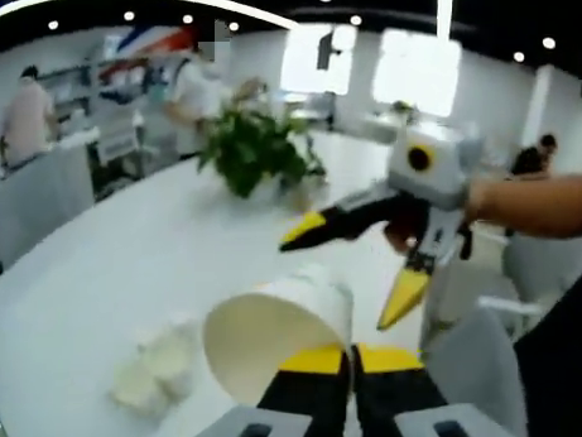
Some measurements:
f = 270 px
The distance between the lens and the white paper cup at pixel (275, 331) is 10.1 cm.
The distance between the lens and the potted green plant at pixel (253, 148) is 73.2 cm.
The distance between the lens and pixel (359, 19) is 414.8 cm.
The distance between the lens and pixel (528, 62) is 296.4 cm.
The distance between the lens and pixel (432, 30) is 382.4 cm.
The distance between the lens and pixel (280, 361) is 10.1 cm.
